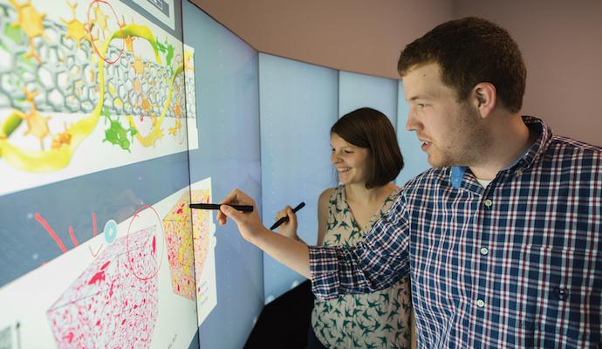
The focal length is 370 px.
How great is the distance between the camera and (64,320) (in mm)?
647

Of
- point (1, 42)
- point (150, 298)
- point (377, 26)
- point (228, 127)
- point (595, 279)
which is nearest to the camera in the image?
point (1, 42)

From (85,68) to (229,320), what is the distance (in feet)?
4.69

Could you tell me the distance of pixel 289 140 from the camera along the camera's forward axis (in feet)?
8.71

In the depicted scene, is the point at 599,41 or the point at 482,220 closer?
the point at 482,220

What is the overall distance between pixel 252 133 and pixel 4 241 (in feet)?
5.34

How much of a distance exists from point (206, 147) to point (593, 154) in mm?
1206

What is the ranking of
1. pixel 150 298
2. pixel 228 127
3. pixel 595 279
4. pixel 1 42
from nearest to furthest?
pixel 1 42 < pixel 595 279 < pixel 150 298 < pixel 228 127

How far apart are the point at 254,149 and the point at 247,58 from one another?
0.52m

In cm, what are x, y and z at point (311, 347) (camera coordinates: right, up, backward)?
(4, -76, -160)

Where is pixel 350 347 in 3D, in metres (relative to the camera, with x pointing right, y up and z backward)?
(0.19, -0.68, -1.44)

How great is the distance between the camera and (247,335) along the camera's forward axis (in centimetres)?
220

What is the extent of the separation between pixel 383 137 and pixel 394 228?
62 centimetres

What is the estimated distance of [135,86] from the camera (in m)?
0.89

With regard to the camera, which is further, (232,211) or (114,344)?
(232,211)

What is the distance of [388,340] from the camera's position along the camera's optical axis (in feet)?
4.65

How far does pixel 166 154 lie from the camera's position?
1.08 meters

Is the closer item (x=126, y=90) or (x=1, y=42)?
(x=1, y=42)

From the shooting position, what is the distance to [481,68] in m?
0.84

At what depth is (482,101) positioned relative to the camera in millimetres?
853

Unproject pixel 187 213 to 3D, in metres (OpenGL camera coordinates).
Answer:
(-0.39, -0.13, -1.25)

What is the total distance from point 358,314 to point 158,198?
0.89 meters

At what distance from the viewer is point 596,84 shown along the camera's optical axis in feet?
12.8
